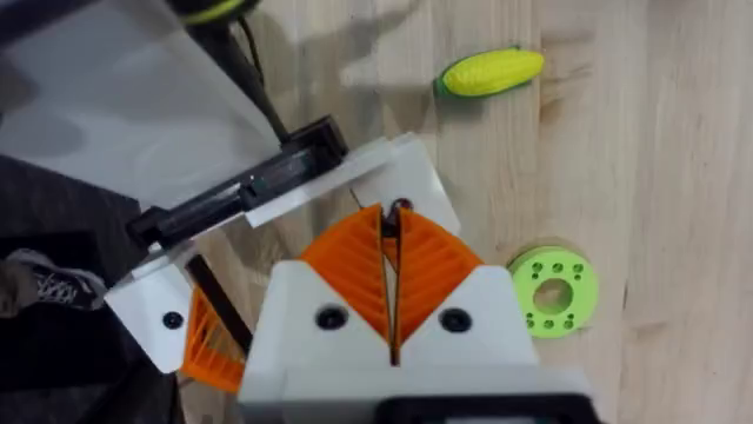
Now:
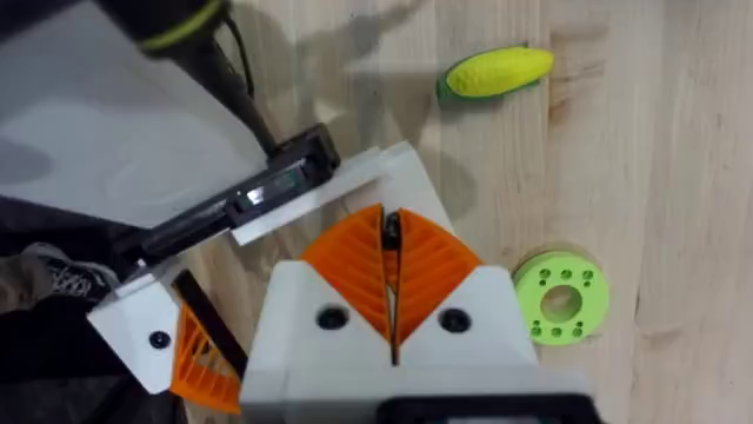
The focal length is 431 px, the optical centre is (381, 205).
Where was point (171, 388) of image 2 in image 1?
[182, 368]
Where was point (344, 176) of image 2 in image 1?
[352, 162]
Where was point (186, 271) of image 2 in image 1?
[198, 255]
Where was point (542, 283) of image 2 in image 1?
[535, 276]
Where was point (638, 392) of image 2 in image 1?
[627, 384]
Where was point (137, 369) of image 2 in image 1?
[151, 349]
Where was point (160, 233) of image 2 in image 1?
[177, 215]
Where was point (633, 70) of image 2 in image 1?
[619, 72]
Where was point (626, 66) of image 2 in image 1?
[612, 68]
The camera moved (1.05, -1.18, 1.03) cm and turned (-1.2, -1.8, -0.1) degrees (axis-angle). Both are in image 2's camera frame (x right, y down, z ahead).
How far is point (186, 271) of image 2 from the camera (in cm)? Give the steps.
Same point in image 1: (198, 255)
Lens distortion: small
With the camera's turn undone = (198, 255) rotated by (1.2, 1.8, 0.1) degrees = (214, 245)
Disparity in x = 214 - 186 = 28 px
Pixels from centre = 214 - 381 = -167 px
Depth = (focal length * move right - pixels from centre * move ahead) / disparity = (431 * 1.05 - (-167) * 1.03) / 28 = (452.55 - (-172.01)) / 28 = 624.56 / 28 = 22.3 cm
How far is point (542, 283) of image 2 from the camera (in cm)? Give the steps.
Same point in image 1: (535, 276)
Lens distortion: small
With the camera's turn undone = (535, 276) rotated by (1.2, 1.8, 0.1) degrees = (550, 268)
Disparity in y = 268 - 283 = -15 px
Pixels from centre = 268 - 205 = 63 px
Depth = (focal length * move down - pixels from centre * move ahead) / disparity = (431 * (-1.18) - 63 * 1.03) / (-15) = (-508.58 - 64.89) / (-15) = -573.47 / (-15) = 38.2 cm
